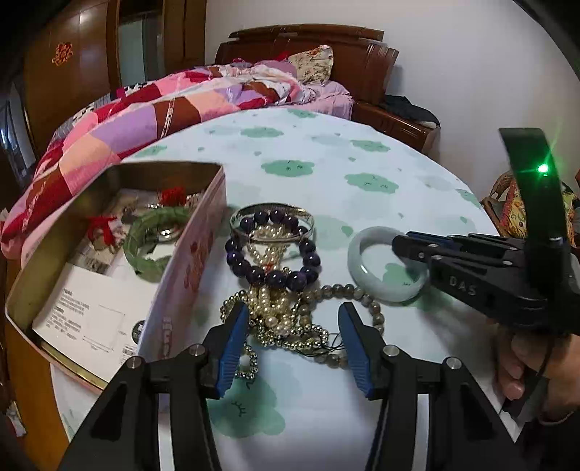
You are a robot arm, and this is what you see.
Along the viewing direction, how far away is the surface at x=388, y=175, in centimeters? Reply in plain English.
Answer:
26.9cm from the camera.
Tell me how far into the scene the surface at x=447, y=303 sits, measured from the camera. I need it in centimeters. Reply in plain English.
Answer:
15.0cm.
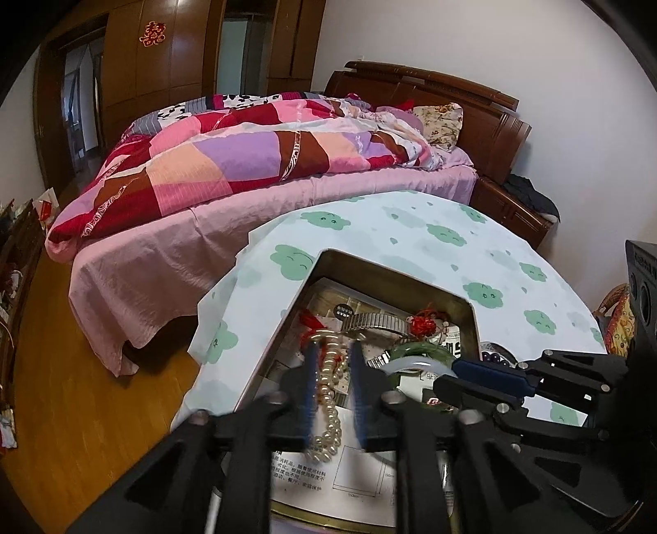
Along the viewing direction, how far away is the surface at x=461, y=199, in centimeters? Reply in plain English.
Answer:
121.9cm from the camera.
Tell me how far into the scene the surface at x=126, y=288 sits, measured from the camera. I need it in centimeters. Reply in plain English.
Answer:
49.3cm.
